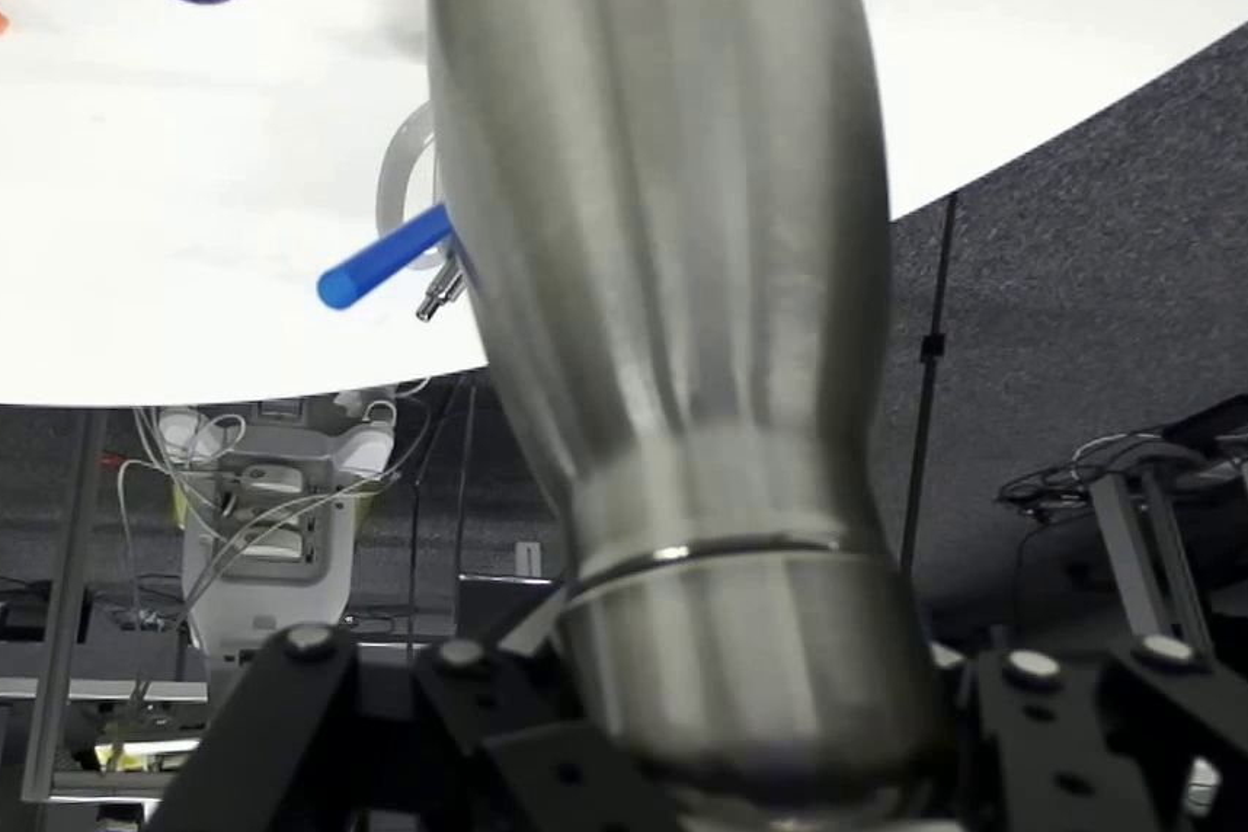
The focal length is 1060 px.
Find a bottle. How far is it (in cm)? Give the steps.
Location: (671, 249)
Endpoints: (507, 409), (880, 367)
Size in pixels = sqrt((880 - 507)^2 + (409 - 367)^2) = 375 px
Physical size: about 4.6 cm
Depth = focal length * physical size / size in pixels = 1060 * 4.6 / 375 = 13.0 cm
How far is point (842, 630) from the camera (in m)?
0.115
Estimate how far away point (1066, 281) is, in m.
2.107
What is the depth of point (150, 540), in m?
3.893
